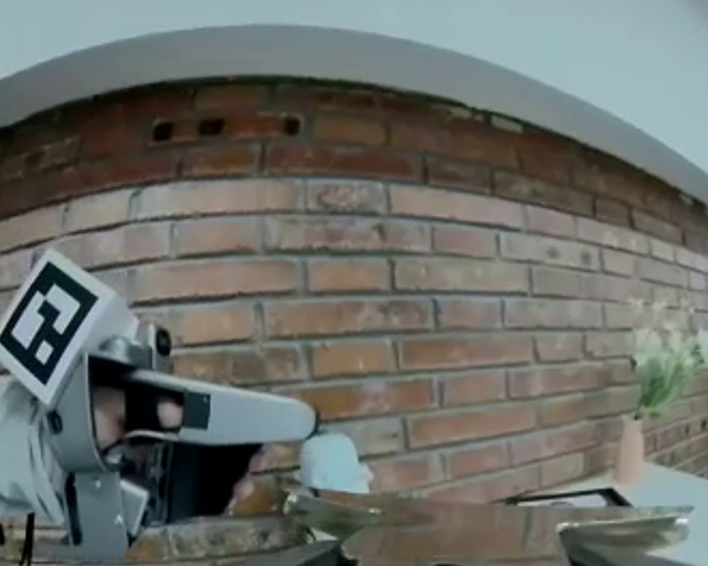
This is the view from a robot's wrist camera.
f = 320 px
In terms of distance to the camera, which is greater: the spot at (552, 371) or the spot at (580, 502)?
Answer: the spot at (552, 371)
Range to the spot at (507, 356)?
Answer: 46.5cm
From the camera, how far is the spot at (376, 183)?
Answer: 50.5cm
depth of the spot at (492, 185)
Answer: 52.6cm
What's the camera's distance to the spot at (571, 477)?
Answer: 42.4cm
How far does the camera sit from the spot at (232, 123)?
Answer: 50.2cm
